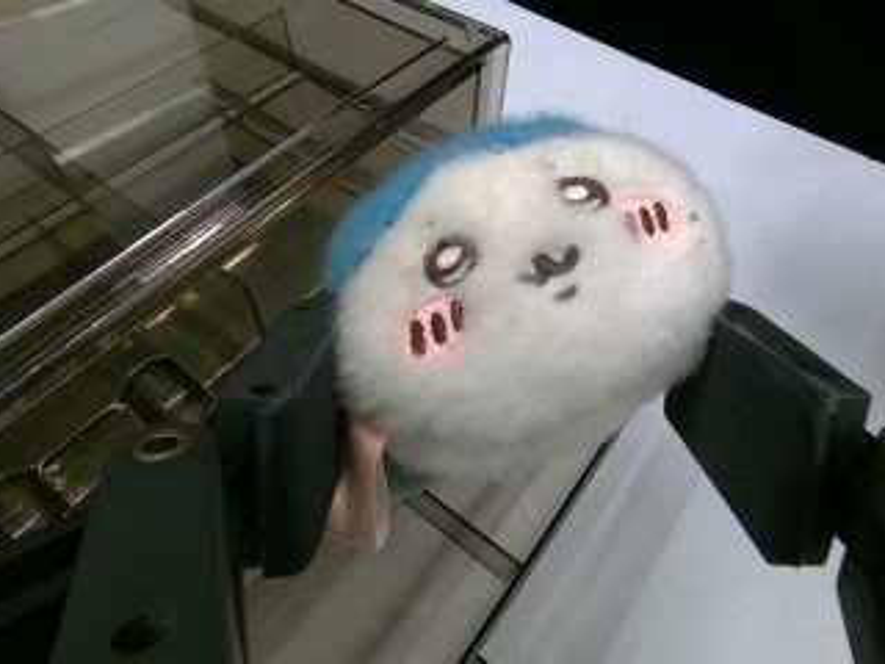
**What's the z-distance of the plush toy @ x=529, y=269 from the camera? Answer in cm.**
Its depth is about 8.4 cm.

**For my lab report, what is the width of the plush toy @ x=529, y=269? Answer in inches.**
Probably around 2.3 in.

